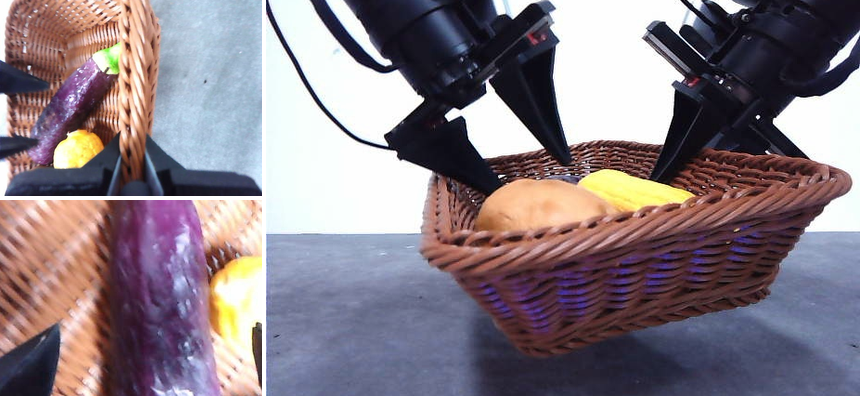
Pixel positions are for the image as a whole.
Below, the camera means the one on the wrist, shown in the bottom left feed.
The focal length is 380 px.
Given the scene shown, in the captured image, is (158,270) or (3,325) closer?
(158,270)

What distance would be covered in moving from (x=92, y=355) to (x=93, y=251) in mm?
38

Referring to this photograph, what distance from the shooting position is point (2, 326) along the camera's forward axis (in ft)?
0.45

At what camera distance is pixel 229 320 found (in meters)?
0.13

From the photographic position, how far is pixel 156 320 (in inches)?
4.51

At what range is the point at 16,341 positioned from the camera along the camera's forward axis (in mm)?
153

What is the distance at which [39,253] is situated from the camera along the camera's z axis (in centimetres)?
13.8

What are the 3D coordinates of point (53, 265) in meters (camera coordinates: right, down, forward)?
(-0.028, -0.012, 0.140)

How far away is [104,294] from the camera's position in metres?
0.14

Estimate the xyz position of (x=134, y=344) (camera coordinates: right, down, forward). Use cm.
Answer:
(0.1, 1.4, 11.7)

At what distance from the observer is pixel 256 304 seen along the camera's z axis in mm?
131

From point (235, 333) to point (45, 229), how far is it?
0.08 m

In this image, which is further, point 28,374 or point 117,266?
point 117,266

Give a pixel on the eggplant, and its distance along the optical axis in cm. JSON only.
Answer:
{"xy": [163, 309], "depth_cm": 11.5}

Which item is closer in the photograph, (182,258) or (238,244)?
(182,258)

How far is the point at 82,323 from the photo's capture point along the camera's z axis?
0.14m

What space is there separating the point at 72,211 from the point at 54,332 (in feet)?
0.18

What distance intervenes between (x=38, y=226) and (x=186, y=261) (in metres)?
0.06
